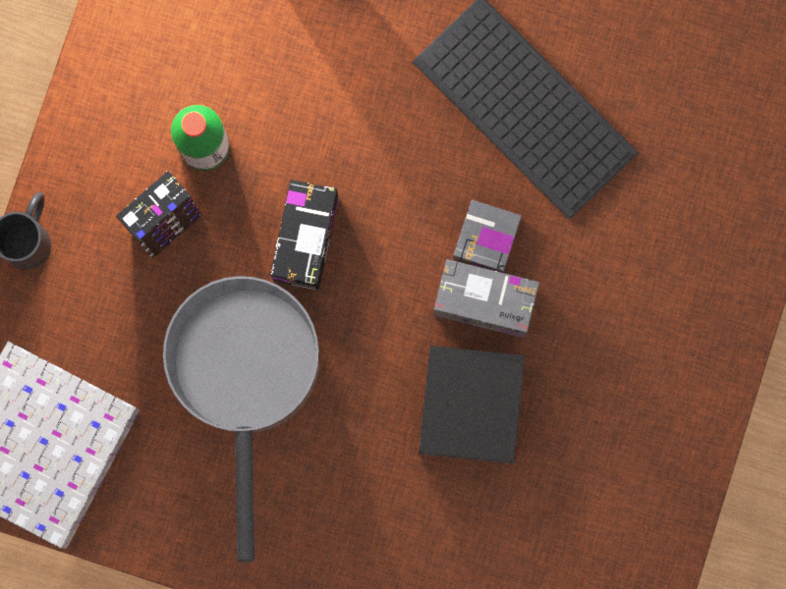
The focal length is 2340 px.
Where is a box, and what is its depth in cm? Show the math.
Location: (305, 235)
Edge pixels: (294, 285), (315, 185)
Span in the image = sqrt((315 - 294)^2 + (285 - 185)^2) = 102 px
Real span ≈ 13.4 cm
Distance = focal length * real span / span in the image = 2340 * 13.4 / 102 = 307.4 cm
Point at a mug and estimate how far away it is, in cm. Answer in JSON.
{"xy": [25, 237], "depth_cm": 313.7}
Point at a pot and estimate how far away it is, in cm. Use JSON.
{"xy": [242, 369], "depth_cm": 311.7}
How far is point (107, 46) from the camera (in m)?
3.169
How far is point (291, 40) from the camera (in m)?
3.169
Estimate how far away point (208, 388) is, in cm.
311.4
